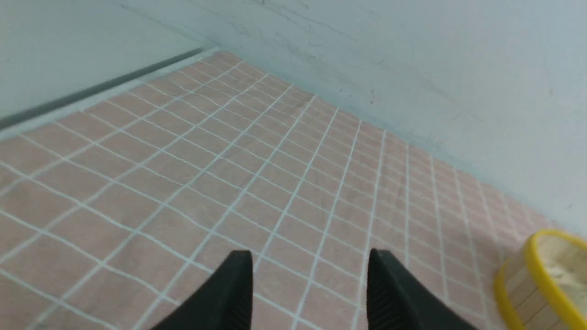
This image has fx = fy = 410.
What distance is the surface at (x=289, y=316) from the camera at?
That's 31.6 cm.

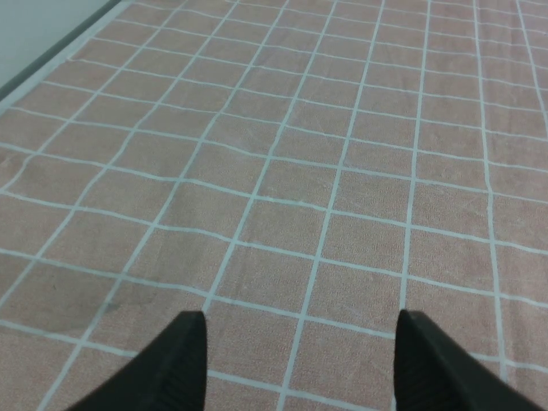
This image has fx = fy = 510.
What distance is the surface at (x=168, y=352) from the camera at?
That's 9.4 cm.

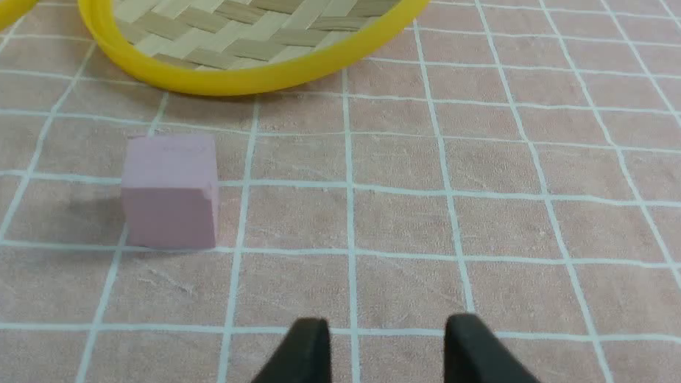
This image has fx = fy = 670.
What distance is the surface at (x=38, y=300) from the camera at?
That's 26.2 cm.

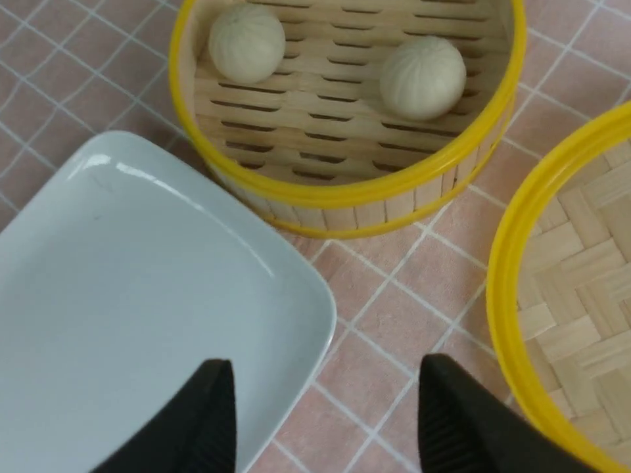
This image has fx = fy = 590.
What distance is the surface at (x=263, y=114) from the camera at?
That's 41.6 cm.

